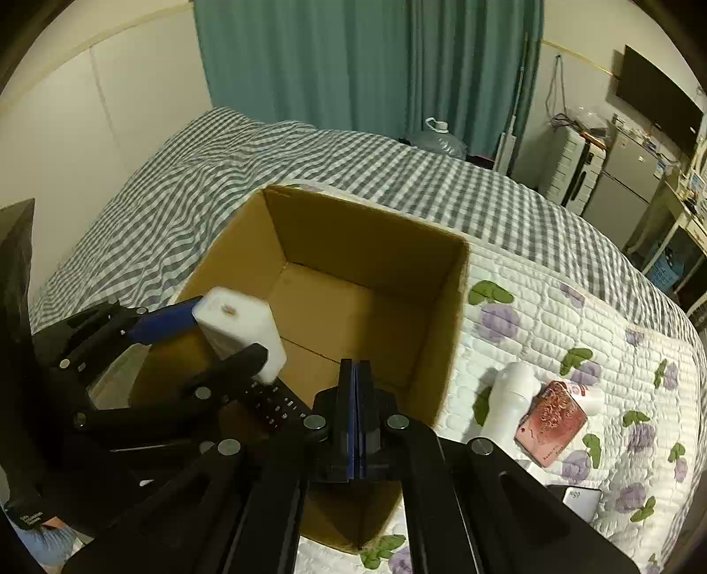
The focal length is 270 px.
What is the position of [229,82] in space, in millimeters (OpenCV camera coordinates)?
(-438, -756, 665)

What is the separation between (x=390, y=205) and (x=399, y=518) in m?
0.343

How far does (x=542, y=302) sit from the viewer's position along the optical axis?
0.240 metres

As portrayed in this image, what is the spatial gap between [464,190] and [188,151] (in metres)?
0.680

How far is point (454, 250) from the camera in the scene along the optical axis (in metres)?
0.188

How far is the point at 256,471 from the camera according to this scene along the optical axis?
0.061m

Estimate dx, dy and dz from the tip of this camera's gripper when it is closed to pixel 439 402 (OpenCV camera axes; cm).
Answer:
(4.3, 1.9, 0.0)

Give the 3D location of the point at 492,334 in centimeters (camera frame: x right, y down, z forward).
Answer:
(14.2, 3.9, 25.1)

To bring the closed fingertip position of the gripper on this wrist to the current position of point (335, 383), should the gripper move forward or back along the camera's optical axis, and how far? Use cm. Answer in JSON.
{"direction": "forward", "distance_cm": 10.4}

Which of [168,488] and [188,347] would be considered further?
[188,347]

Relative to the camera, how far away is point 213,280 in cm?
19.5

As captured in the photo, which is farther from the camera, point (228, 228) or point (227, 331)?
point (228, 228)

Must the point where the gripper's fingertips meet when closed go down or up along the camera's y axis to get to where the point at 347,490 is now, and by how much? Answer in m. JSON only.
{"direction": "down", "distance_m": 0.126}

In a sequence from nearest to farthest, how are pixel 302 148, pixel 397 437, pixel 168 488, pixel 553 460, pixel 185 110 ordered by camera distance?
pixel 168 488, pixel 397 437, pixel 553 460, pixel 302 148, pixel 185 110

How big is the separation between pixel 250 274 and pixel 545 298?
0.995ft

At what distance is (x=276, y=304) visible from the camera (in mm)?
280

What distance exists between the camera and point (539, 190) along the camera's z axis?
1.427m

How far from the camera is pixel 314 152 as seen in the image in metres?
0.413

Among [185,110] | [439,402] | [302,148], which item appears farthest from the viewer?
[185,110]

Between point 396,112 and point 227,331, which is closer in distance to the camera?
point 227,331

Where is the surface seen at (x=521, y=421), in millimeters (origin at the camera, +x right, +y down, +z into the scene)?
(158, 118, 202)

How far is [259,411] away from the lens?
0.668ft

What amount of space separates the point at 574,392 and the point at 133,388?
38.1 cm

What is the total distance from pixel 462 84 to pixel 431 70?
24.4 cm

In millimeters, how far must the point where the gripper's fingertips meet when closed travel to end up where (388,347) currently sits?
125

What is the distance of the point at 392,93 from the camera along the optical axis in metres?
1.451

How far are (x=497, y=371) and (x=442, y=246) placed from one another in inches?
5.79
